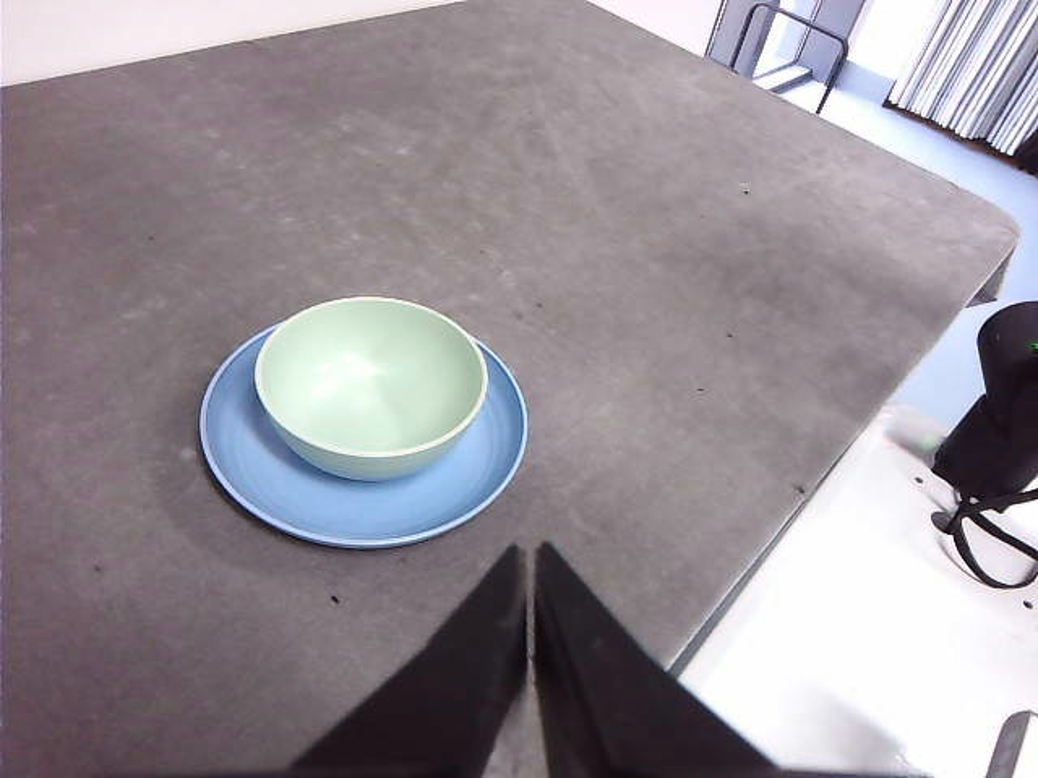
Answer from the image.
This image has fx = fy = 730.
- Camera distance of the bowl?
- about 51 cm
- For this image, determine the depth of the blue plate.
- about 44 cm
- The bowl: how wide?
- about 14 cm
